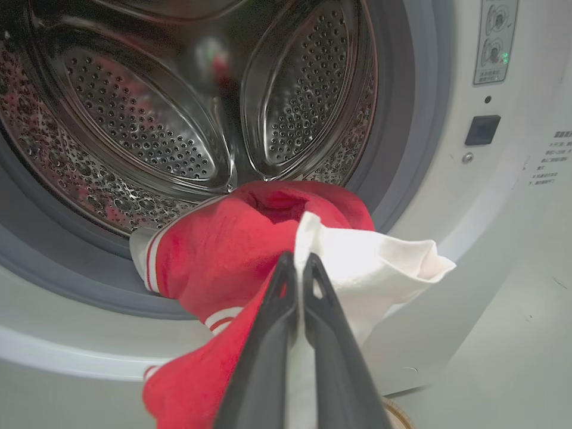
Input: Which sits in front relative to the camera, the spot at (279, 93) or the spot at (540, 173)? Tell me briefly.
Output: The spot at (540, 173), by the look of it.
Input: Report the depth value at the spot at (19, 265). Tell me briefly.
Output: Depth: 21.0 cm.
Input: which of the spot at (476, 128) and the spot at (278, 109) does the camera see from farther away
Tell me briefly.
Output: Probably the spot at (278, 109).
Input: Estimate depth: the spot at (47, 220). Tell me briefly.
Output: Roughly 22.7 cm from the viewpoint.
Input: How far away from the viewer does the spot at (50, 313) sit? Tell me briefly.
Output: 24.1 cm or so.
